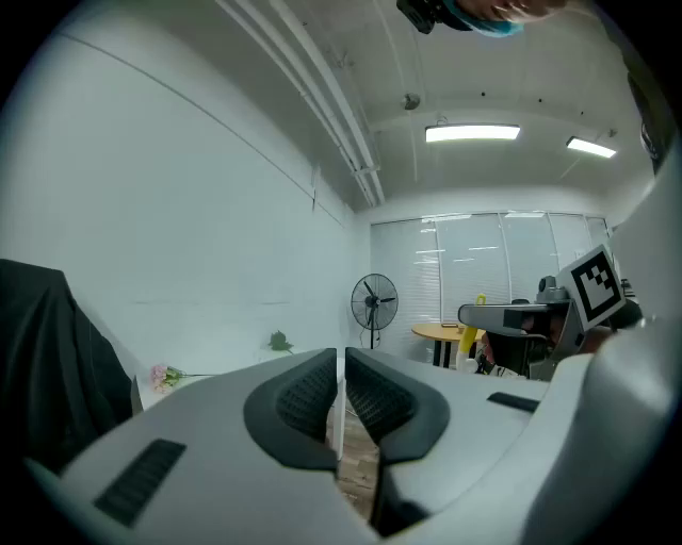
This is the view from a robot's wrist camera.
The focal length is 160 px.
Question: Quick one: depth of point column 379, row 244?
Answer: 276.7cm

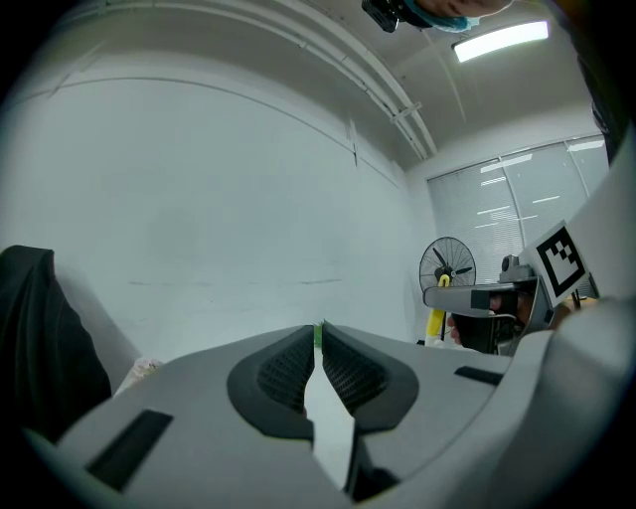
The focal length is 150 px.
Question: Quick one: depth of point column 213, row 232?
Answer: 53.7cm

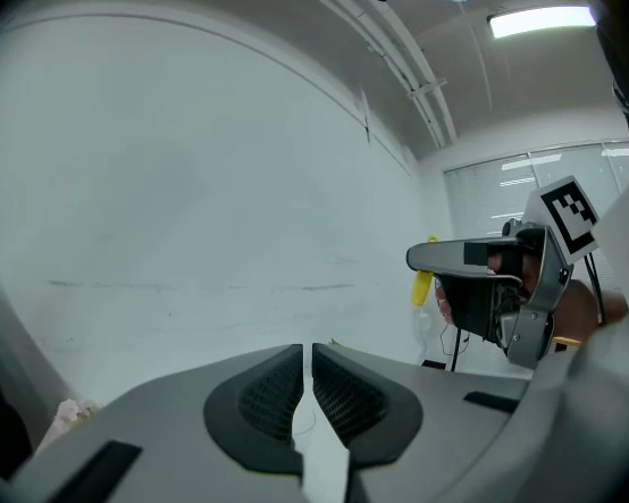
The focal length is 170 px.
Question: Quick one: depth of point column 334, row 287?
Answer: 72.5cm

